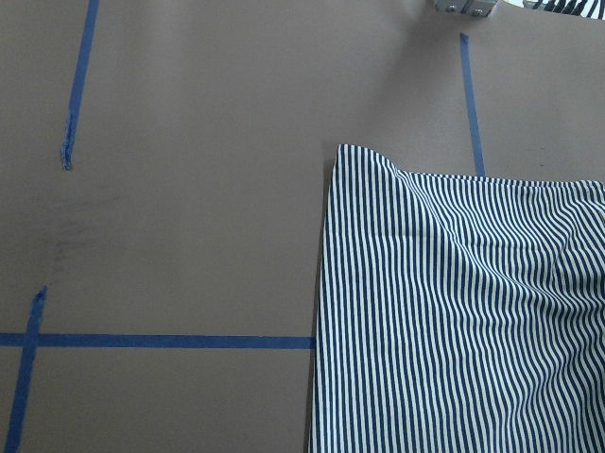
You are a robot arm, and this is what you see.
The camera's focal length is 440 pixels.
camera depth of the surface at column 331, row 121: 17 inches
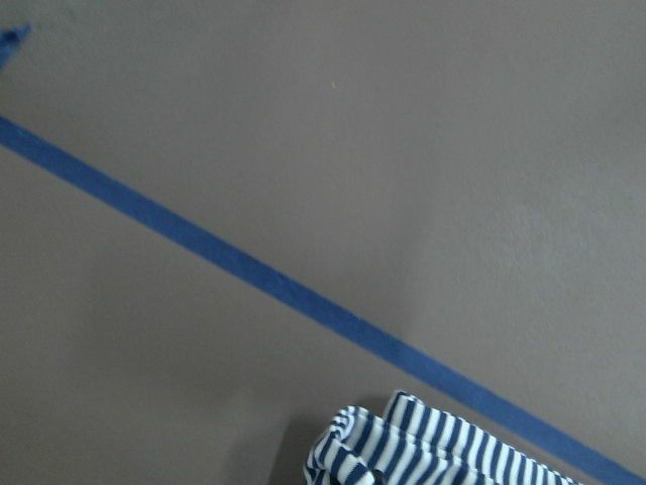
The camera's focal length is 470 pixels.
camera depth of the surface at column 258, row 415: 7 inches
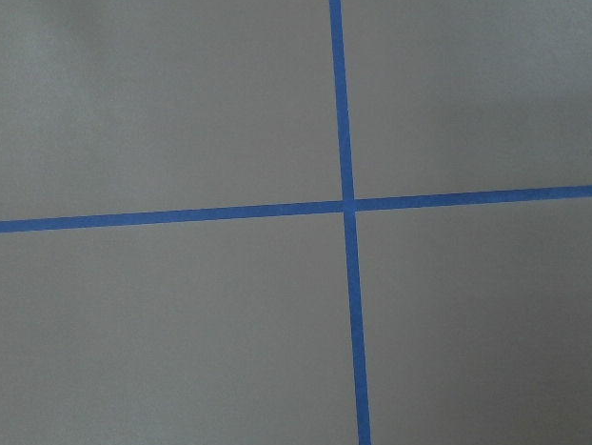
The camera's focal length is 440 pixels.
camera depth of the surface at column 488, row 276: 14 inches
